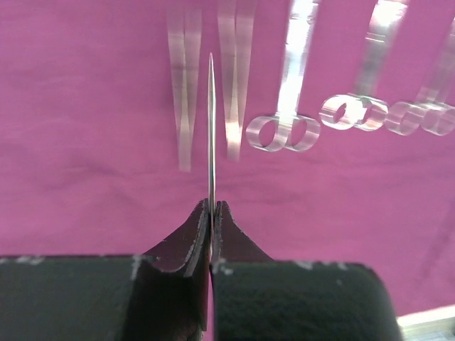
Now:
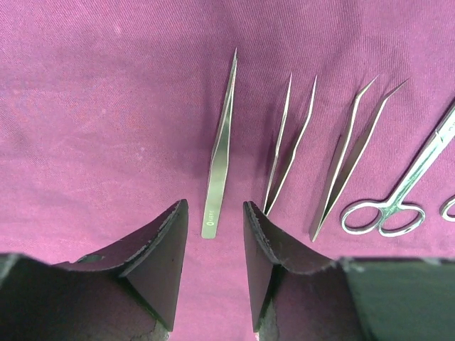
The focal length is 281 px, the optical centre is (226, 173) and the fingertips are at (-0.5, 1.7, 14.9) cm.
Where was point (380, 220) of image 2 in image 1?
[285, 135]
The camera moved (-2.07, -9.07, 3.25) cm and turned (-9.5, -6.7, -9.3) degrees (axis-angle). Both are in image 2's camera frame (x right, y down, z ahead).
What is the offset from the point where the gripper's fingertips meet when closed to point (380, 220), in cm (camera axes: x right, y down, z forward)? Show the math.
In image 1: (285, 135)
Lens distortion: small
Without the rotation = (285, 135) rotated by (9.5, 6.7, 9.3) degrees = (333, 98)
Parallax in y = 98 - 220 = -122 px
Pixels from centre = 98 - 173 = -75 px
Depth = (focal length × move down - pixels from centre × move ahead) / parallax = (281 × (-9.07) - (-75) × 3.25) / (-122) = (-2548.67 - (-243.75)) / (-122) = -2304.92 / (-122) = 18.9 cm
Right of the camera = (x - centre x) × depth / focal length = (380 - 226) × 18.9 / 281 = 10.4 cm
Down from the camera = (y - centre y) × depth / focal length = (220 - 173) × 18.9 / 281 = 3.2 cm
Offset = (right, down, depth) - fingertips = (10.4, 3.2, 18.9) - (-0.5, 1.7, 14.9) = (10.9, 1.5, 4.0) cm
Between the fingers? no
